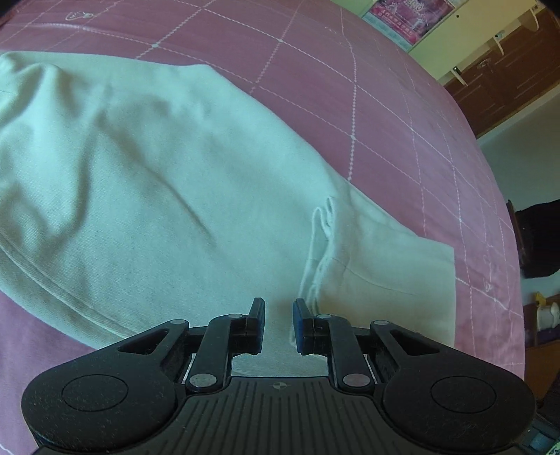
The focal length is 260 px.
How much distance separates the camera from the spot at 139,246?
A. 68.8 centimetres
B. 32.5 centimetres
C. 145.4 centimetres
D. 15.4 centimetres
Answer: D. 15.4 centimetres
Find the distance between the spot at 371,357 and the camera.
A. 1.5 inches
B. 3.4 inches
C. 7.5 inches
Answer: B. 3.4 inches
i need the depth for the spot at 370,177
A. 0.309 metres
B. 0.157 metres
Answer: A. 0.309 metres
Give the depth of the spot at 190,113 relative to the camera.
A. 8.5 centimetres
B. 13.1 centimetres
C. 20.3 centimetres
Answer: C. 20.3 centimetres
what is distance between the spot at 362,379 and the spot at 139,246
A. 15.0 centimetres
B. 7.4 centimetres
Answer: A. 15.0 centimetres
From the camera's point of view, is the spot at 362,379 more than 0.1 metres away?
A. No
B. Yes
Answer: A. No
